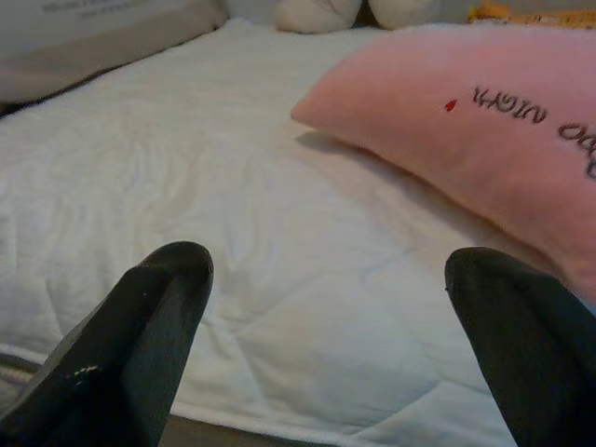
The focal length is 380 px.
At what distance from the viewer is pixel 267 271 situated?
0.322m

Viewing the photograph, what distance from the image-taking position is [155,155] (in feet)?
1.608

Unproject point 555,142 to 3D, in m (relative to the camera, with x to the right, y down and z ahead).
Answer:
(0.172, -0.055, 0.253)

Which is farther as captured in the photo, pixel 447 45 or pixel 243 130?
pixel 243 130

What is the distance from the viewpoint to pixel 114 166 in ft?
1.547

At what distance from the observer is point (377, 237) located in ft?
1.128

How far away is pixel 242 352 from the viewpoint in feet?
0.938

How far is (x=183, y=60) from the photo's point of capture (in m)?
0.862

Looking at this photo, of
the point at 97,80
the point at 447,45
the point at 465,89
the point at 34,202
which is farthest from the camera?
the point at 97,80

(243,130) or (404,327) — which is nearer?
(404,327)

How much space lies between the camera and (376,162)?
440 mm

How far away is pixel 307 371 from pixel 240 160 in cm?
27.8

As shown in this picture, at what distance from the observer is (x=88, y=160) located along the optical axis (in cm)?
48.5

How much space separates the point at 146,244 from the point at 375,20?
1024 millimetres

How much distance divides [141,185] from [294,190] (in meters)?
0.178

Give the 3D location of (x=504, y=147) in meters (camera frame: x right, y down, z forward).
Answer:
(0.149, -0.057, 0.275)

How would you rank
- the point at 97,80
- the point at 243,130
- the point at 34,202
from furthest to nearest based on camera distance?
1. the point at 97,80
2. the point at 243,130
3. the point at 34,202

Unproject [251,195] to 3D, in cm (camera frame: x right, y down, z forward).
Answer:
(-5.1, -3.2, 40.6)

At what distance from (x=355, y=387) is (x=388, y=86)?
0.891 ft

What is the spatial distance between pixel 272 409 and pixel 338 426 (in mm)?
48

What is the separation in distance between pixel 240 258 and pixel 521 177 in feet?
0.750

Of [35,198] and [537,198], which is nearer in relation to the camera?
[537,198]

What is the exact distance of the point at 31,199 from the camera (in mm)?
419
